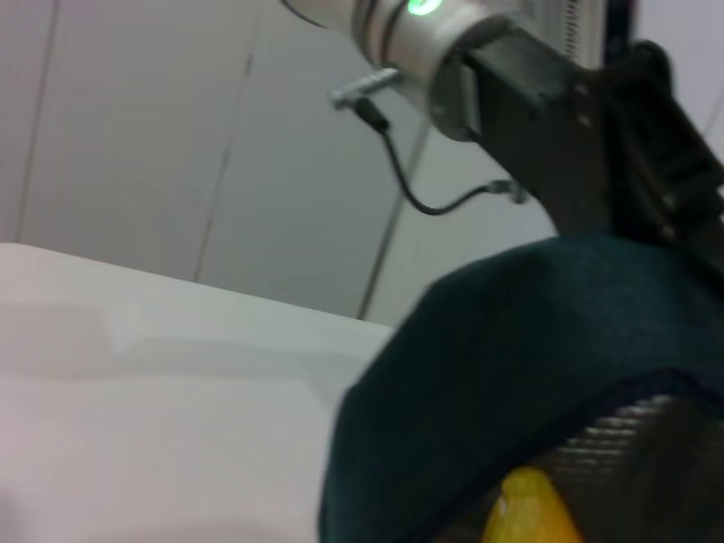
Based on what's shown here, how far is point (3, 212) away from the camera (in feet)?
4.201

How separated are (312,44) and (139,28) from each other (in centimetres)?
29.5

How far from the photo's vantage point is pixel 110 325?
574mm

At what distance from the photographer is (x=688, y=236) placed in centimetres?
21.3

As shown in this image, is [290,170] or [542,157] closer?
[542,157]

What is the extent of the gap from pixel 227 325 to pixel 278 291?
2.230 feet

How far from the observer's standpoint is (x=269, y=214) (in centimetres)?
128.3

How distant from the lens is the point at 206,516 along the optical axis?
40.0cm

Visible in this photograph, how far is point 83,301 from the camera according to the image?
0.599 meters

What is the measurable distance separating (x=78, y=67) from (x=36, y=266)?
0.697 m

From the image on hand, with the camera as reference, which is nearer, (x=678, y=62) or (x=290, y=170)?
(x=678, y=62)

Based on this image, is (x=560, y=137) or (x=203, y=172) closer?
(x=560, y=137)

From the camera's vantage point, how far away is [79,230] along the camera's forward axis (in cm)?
128.6

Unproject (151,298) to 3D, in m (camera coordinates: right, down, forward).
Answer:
(-0.207, 0.023, 0.649)

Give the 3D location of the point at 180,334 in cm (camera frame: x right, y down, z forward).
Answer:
(-16.5, 5.3, 60.0)

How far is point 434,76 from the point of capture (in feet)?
0.924

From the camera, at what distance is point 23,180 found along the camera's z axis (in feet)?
4.132

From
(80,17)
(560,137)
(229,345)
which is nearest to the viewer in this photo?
(560,137)

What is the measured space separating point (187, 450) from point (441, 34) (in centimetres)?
31.2

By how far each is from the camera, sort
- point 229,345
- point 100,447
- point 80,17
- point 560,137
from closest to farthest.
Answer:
point 560,137, point 100,447, point 229,345, point 80,17

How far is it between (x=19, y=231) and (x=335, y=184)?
0.593 meters

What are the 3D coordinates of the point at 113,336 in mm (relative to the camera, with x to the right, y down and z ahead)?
(-208, 51, 559)

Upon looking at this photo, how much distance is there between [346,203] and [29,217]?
1.925ft
